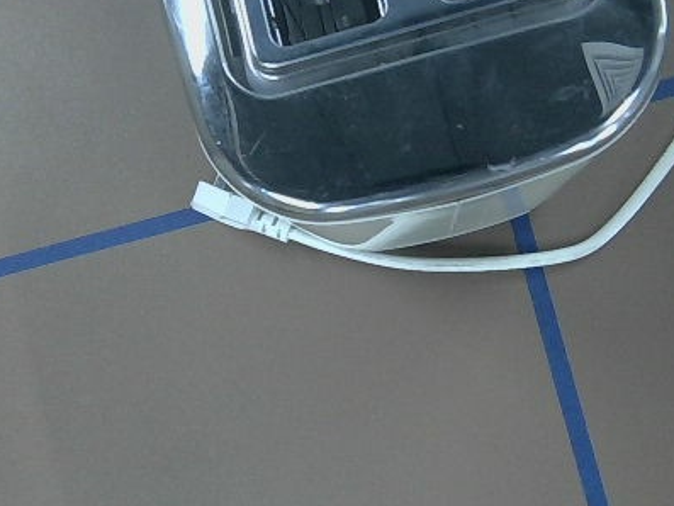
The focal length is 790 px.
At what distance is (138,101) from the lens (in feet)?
1.40

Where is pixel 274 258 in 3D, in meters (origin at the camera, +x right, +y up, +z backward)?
(-0.033, -0.003, -0.416)

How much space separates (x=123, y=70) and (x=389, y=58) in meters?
0.25

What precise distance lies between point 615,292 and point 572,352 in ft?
0.12

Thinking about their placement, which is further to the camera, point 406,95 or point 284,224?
point 284,224

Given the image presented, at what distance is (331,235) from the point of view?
35.0 centimetres

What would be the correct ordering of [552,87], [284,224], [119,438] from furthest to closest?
1. [119,438]
2. [284,224]
3. [552,87]

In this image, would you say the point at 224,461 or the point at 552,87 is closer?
the point at 552,87

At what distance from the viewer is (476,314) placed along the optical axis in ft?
1.32

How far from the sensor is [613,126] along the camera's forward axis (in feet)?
0.73

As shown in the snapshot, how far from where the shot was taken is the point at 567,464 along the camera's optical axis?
392mm

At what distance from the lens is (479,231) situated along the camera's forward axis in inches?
15.90

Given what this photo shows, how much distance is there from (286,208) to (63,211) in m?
0.24

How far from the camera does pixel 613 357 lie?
39.5cm

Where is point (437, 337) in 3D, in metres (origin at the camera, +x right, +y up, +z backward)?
(0.051, -0.043, -0.404)

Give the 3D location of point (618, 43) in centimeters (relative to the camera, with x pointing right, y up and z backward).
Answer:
(8.0, 5.9, -22.2)

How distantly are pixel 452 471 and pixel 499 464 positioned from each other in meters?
0.02

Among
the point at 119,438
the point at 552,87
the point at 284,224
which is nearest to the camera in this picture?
the point at 552,87

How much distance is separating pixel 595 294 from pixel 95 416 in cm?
26.8

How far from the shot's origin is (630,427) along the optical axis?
392 millimetres

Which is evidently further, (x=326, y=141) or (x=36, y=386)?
(x=36, y=386)

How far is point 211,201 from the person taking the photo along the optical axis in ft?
1.27

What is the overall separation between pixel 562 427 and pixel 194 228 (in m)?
0.22
